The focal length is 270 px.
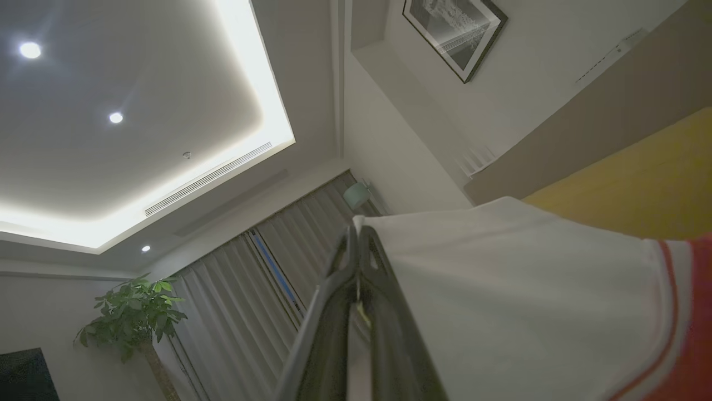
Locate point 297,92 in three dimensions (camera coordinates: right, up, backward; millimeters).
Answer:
(-502, 1027, -2313)

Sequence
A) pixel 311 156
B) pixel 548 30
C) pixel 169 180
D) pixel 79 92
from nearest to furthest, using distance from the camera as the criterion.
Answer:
pixel 548 30, pixel 79 92, pixel 169 180, pixel 311 156

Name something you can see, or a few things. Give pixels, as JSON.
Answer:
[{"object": "garment", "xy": [528, 301]}]

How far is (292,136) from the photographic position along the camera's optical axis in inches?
111.37

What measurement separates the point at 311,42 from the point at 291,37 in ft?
0.572

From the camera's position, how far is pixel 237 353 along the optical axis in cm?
310.1

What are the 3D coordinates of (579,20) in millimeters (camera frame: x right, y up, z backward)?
(803, 690, -926)

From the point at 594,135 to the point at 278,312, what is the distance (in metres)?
3.270

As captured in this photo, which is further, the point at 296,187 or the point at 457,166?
the point at 296,187

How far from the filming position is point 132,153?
2.052 metres

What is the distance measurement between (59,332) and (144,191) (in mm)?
1269

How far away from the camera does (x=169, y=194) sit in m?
2.661

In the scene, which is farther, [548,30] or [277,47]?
[277,47]

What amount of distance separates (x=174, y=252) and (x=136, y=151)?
65.68 inches

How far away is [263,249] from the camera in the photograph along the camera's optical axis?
135.08 inches

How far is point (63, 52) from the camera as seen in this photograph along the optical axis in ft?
4.221

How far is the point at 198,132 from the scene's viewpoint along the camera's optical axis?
7.430 ft

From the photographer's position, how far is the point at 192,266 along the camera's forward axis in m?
3.333
